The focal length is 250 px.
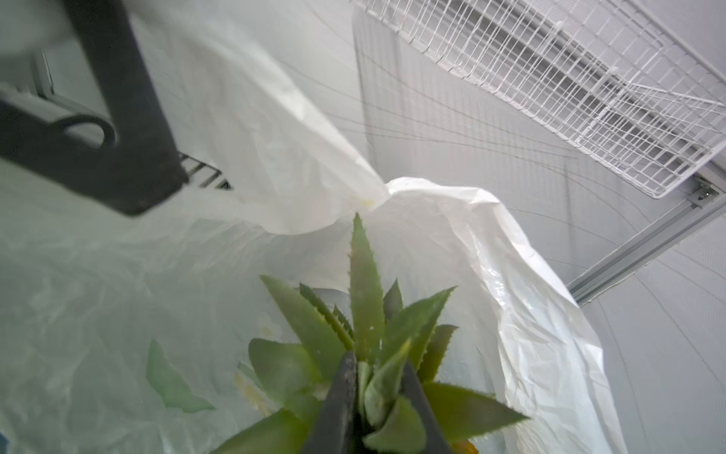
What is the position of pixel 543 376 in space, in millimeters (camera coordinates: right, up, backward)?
(96, -81, -142)

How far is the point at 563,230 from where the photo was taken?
472mm

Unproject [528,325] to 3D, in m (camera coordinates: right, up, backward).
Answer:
(0.087, -0.054, -0.141)

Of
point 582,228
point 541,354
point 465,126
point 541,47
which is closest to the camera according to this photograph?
point 541,354

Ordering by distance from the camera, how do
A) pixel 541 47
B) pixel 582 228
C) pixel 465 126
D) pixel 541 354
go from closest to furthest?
pixel 541 354 < pixel 541 47 < pixel 465 126 < pixel 582 228

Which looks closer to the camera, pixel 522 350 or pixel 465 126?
pixel 522 350

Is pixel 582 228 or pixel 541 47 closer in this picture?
pixel 541 47

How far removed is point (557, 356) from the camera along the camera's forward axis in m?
0.138

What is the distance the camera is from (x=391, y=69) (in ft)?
1.194

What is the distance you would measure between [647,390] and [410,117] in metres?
0.563

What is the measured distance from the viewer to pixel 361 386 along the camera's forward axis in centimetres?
7.9

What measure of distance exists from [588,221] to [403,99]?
0.391 m

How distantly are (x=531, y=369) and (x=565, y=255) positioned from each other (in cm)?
46.0

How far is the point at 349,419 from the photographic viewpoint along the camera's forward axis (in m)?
0.067

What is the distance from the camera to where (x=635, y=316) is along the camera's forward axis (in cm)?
45.7

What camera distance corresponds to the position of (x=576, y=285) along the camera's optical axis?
535mm

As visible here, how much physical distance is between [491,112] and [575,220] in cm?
25.6

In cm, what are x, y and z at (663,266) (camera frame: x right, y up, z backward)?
(51.5, -7.3, -44.8)

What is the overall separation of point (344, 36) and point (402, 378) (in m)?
0.394

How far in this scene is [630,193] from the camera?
42.6 cm

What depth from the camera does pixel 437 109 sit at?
15.08 inches

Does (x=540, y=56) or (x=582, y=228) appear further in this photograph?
(x=582, y=228)

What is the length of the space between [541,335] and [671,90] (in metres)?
0.417
